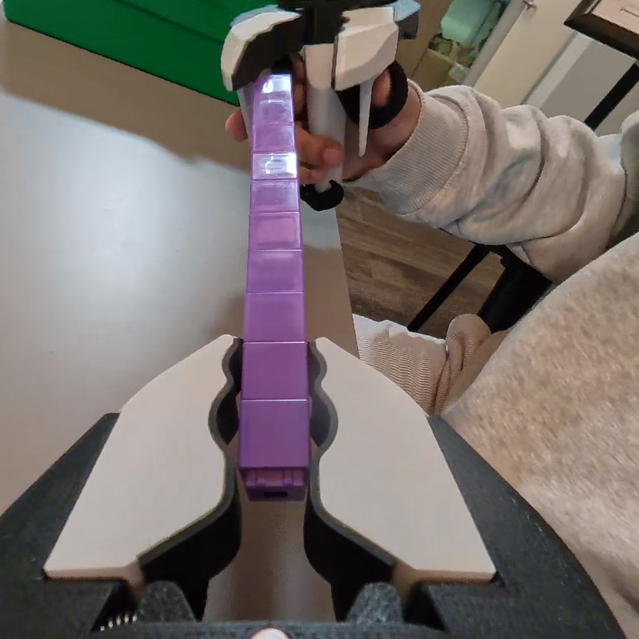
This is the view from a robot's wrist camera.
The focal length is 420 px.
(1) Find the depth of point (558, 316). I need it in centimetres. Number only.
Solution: 33.7
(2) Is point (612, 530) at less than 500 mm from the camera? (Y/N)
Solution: Y.
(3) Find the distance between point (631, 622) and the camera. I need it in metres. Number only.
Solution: 0.231
